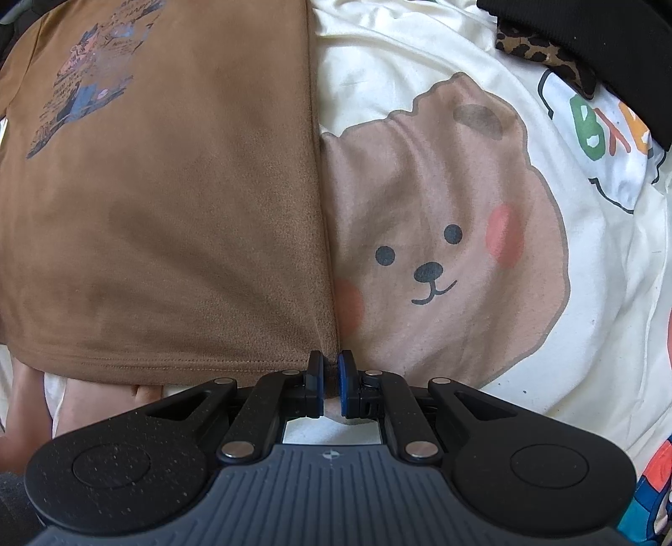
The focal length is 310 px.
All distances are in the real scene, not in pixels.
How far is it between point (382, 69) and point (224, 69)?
0.122m

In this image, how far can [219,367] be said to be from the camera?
6.24 inches

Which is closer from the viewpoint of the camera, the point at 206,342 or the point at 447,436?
the point at 447,436

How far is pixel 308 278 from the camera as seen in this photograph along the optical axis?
154 millimetres

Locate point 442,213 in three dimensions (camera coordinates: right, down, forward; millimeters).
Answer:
(65, -42, 174)

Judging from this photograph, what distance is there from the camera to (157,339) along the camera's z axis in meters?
0.166

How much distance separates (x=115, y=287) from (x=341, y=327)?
0.499 feet

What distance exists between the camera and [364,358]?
178 mm

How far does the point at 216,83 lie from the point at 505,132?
21.1 cm

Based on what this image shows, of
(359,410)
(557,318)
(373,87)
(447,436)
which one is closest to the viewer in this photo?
(447,436)

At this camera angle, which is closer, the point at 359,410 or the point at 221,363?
the point at 359,410

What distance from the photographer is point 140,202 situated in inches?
6.86

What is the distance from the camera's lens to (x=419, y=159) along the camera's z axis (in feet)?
0.566

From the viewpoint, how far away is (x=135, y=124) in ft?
0.657

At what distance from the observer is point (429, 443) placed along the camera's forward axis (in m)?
0.060

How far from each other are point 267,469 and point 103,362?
186mm

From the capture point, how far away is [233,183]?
166 mm

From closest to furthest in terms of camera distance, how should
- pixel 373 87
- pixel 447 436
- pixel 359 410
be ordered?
pixel 447 436 < pixel 359 410 < pixel 373 87

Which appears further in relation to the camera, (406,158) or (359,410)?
(406,158)

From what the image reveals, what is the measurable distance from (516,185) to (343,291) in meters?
0.128

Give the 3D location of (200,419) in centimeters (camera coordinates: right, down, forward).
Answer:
(-3.2, 3.3, 6.6)

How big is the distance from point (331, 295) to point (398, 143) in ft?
0.335

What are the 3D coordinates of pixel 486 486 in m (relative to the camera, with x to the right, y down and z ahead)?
(0.029, 0.038, 0.044)
